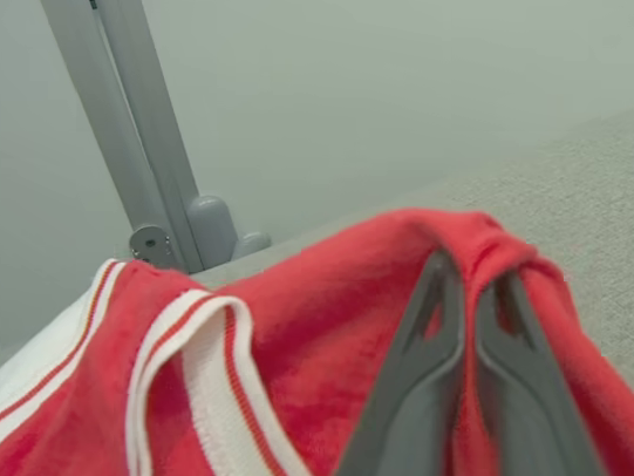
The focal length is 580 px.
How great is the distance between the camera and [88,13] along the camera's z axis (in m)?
0.520

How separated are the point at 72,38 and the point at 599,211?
444mm

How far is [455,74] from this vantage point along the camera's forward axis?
70.3cm

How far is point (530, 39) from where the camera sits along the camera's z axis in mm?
727

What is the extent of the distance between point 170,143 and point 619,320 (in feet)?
1.569

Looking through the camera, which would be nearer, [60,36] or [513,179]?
[513,179]

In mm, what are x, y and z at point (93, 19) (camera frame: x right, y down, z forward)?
(-182, -182, 524)

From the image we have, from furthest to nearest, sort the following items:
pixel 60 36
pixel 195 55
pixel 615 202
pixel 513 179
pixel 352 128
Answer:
1. pixel 352 128
2. pixel 195 55
3. pixel 60 36
4. pixel 513 179
5. pixel 615 202

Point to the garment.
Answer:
(359, 348)

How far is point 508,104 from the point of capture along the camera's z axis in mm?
765

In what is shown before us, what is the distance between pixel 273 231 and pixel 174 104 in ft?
0.609

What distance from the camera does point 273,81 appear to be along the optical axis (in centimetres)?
61.5

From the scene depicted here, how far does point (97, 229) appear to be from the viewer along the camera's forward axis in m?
0.603

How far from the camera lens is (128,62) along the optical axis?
55.5 centimetres

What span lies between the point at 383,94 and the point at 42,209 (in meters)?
0.364

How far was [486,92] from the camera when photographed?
2.423ft

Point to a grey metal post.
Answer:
(100, 42)

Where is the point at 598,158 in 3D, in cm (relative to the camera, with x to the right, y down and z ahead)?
(19.6, -5.7, 37.3)
